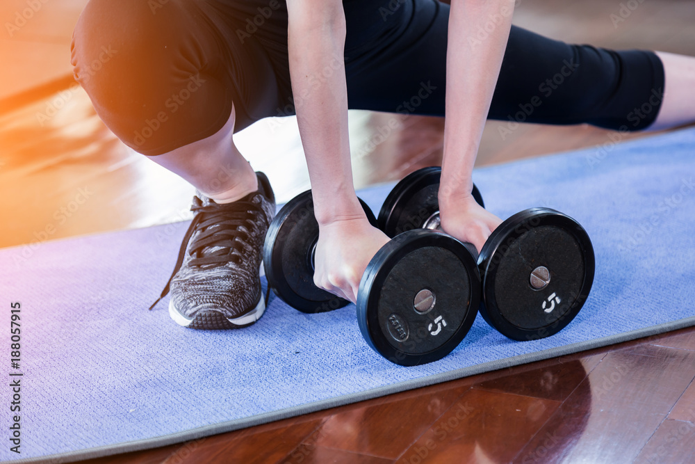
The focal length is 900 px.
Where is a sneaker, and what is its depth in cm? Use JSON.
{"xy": [222, 261], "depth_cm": 102.7}
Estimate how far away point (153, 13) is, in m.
0.981
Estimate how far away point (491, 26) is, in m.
0.931
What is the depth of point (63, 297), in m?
1.099
